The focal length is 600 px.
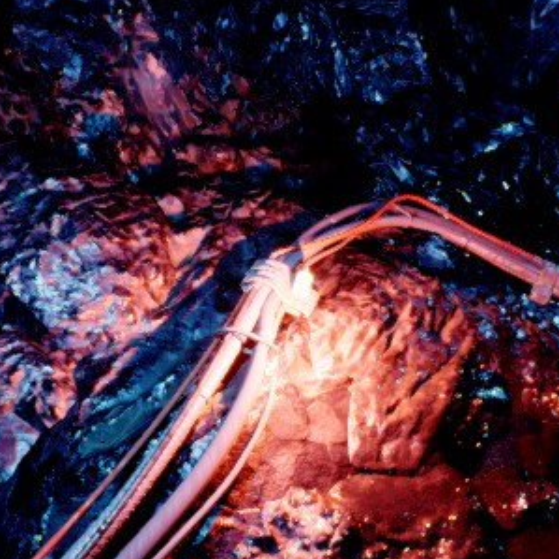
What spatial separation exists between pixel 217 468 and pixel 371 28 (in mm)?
4452

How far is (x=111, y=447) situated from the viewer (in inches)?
93.6

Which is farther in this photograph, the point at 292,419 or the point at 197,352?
the point at 197,352

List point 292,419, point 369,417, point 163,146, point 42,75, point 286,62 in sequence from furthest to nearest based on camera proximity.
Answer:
1. point 286,62
2. point 163,146
3. point 42,75
4. point 369,417
5. point 292,419

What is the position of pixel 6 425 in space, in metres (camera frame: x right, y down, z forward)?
(-1.13, 0.60, 2.41)

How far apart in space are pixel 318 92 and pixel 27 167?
2.54 metres

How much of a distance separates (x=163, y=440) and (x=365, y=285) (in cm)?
150

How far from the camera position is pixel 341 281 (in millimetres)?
3339

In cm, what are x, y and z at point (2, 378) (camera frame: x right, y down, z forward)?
(-117, 42, 248)

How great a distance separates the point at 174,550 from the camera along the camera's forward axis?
215cm

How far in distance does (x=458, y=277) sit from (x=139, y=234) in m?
1.94

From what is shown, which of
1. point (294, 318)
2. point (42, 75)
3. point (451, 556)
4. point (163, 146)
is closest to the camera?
point (451, 556)

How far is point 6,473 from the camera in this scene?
7.59ft

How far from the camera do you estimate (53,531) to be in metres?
2.18

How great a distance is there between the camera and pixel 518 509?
2560 millimetres

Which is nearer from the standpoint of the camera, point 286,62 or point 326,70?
point 286,62

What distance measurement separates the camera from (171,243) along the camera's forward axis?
10.9ft

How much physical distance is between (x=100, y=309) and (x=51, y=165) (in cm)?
81

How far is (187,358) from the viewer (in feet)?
9.11

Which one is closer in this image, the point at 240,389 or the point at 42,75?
the point at 240,389

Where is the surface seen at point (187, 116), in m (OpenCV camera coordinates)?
(-0.62, -1.09, 3.99)

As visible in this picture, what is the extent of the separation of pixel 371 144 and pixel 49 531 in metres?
3.55

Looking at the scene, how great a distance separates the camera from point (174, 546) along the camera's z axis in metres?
2.03
